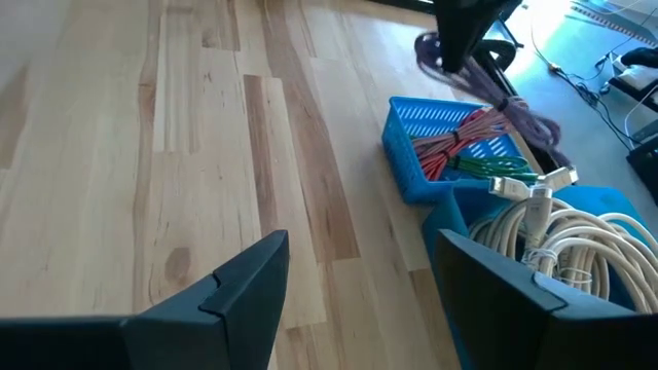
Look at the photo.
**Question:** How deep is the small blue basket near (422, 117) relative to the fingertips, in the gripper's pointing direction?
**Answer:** Around 11 inches to go.

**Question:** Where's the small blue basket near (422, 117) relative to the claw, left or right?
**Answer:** The small blue basket near (422, 117)? right.

